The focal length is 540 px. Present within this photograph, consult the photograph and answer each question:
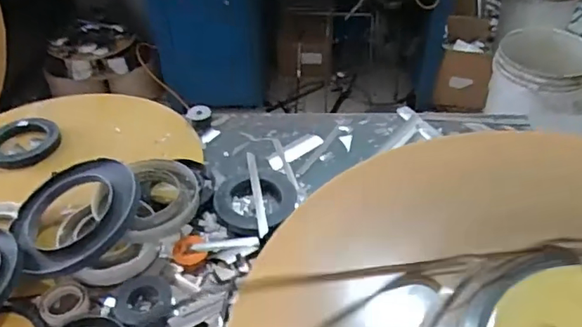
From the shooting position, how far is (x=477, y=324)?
588mm

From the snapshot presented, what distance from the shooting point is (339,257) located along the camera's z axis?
0.73 m

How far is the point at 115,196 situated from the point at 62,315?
16.4 centimetres

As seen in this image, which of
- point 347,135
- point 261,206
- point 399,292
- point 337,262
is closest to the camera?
point 399,292

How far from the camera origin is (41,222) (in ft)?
2.53

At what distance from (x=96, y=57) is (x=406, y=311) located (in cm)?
191.1

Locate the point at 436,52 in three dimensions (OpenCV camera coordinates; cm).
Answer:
(55.0, -42.1, 204.6)

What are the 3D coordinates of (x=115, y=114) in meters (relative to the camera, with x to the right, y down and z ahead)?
(-0.311, -0.087, 0.962)

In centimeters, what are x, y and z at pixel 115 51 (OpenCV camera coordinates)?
(-68.8, -44.0, 212.6)

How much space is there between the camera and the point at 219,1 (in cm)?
204.0

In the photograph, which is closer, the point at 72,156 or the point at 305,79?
the point at 72,156

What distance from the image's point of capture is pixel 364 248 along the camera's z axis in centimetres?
74.6

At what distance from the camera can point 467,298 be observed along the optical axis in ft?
2.00

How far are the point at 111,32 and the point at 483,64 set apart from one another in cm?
158.3

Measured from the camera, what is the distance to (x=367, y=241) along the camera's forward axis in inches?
29.64

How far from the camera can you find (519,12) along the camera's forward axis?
96.65 inches

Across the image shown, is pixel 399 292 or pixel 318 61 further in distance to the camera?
pixel 318 61

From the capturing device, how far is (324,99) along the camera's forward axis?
91.42 inches

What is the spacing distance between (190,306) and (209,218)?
0.17 m

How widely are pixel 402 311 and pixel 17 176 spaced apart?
27.13 inches

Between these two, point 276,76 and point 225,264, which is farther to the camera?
point 276,76

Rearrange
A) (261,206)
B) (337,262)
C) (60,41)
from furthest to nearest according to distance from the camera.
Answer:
(60,41) > (261,206) > (337,262)

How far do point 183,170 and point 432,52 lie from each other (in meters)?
1.49
